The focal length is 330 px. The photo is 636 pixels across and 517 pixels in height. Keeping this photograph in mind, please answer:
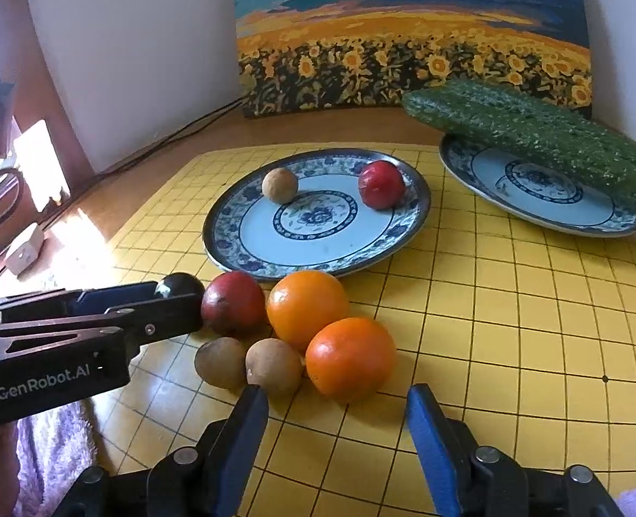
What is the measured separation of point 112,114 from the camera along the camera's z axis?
450 mm

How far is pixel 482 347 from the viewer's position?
0.430 feet

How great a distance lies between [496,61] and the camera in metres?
0.32

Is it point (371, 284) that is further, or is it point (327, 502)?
point (371, 284)

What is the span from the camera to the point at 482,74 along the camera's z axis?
1.106 feet

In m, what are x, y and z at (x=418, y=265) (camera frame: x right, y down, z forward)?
(0.054, 0.003, 0.175)

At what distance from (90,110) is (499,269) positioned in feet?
2.01

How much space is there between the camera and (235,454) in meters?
0.07

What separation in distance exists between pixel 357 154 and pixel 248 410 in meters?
0.21

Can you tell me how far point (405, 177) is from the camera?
223mm

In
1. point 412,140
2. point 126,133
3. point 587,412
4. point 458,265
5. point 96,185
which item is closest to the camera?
point 587,412

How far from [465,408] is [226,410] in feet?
0.34

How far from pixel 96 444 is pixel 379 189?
0.21 metres

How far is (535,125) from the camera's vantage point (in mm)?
189

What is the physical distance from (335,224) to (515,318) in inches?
4.68

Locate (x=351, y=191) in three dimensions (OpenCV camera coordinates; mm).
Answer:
(23, -48, 232)

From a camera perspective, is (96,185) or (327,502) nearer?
(327,502)

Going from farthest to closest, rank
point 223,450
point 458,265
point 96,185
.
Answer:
point 96,185, point 458,265, point 223,450

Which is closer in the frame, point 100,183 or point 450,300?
point 450,300

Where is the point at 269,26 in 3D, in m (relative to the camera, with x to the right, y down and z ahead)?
(-0.073, -0.333, 0.385)

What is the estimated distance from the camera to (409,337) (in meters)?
0.14

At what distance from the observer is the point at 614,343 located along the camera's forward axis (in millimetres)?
112

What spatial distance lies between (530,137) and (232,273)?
0.699 ft
